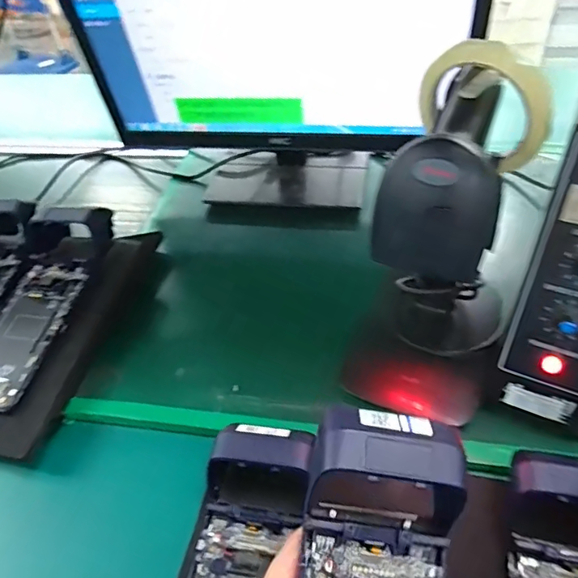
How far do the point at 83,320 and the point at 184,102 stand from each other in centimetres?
30.7

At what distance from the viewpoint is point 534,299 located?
1.183ft

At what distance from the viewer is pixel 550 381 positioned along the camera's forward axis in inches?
14.50

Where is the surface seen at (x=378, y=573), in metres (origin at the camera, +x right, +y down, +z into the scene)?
(0.048, 0.154, 0.272)

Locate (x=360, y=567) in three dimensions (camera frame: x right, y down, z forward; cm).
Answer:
(3.9, 15.0, 27.2)

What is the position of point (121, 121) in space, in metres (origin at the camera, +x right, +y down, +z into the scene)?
(-0.218, -0.217, 0.654)

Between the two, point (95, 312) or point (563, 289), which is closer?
point (563, 289)

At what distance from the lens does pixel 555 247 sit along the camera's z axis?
0.345 metres

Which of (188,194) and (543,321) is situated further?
(188,194)

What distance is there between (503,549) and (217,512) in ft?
0.668

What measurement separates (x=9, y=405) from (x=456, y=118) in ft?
1.405

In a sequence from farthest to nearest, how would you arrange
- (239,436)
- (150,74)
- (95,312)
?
(150,74)
(95,312)
(239,436)

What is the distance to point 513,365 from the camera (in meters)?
0.378

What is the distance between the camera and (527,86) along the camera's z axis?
0.339m

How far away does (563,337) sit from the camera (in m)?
0.357

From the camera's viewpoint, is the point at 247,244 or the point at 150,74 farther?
the point at 247,244

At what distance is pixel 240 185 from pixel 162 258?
18.6 cm

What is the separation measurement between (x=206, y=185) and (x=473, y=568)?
55.2 cm

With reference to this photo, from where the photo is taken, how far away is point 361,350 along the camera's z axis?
0.473m

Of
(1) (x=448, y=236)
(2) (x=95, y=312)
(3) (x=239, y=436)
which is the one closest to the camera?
(1) (x=448, y=236)

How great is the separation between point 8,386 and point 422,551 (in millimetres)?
371

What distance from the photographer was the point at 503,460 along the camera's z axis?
382mm

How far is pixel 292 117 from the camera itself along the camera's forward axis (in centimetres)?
60.1
